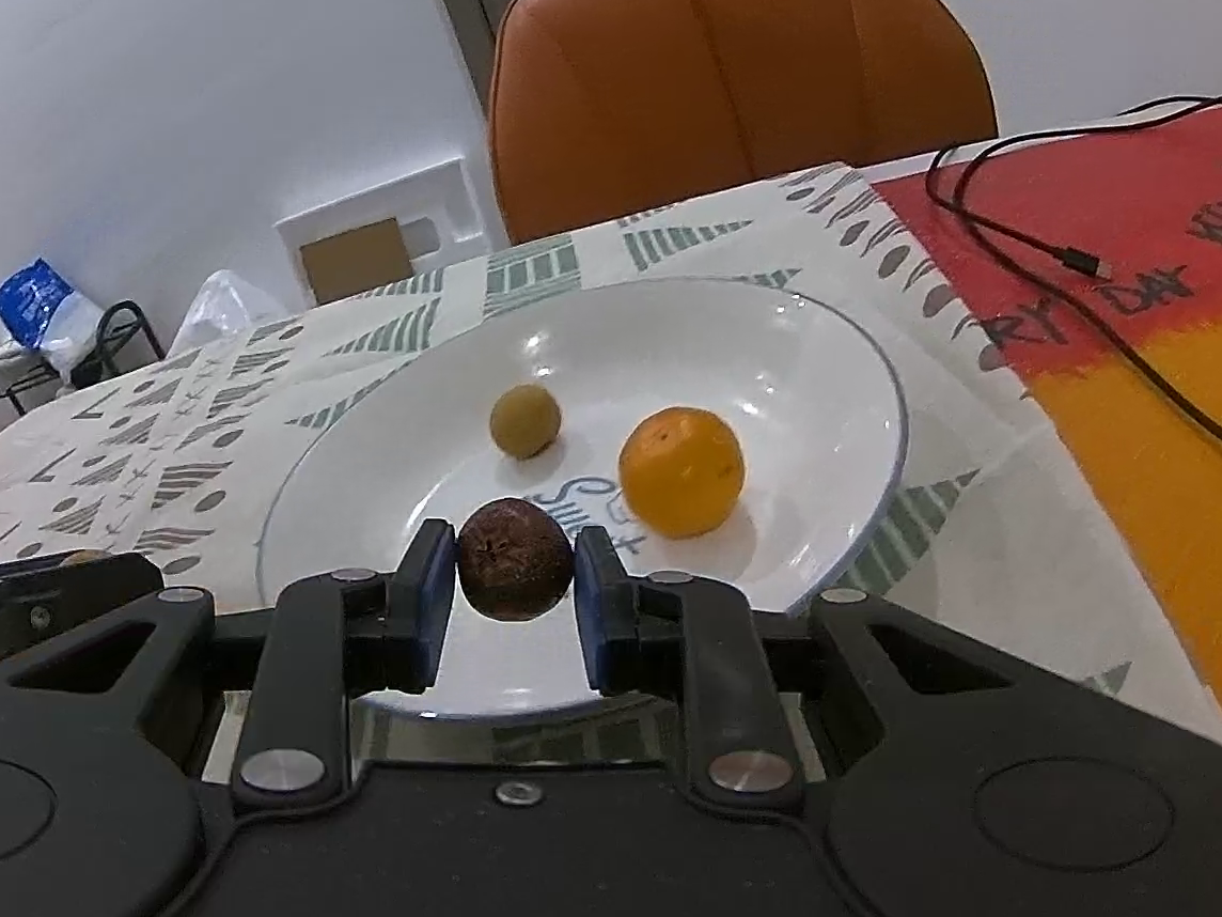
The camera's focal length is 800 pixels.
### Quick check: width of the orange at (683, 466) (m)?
approximately 0.037 m

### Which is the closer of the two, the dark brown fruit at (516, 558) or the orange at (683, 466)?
the dark brown fruit

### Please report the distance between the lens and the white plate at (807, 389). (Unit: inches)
approximately 9.8 in

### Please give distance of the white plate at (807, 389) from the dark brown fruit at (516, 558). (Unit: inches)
approximately 6.2 in

